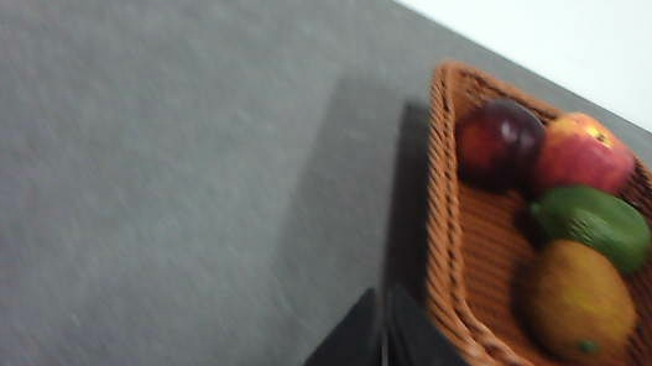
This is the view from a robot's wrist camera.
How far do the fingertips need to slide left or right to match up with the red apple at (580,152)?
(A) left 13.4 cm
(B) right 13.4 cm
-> B
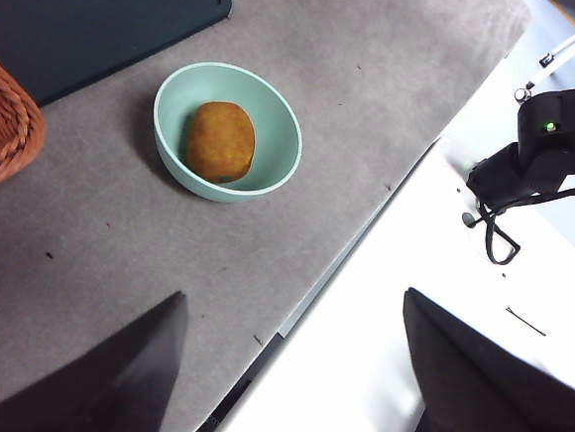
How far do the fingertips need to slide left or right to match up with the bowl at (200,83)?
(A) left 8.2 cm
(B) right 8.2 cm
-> A
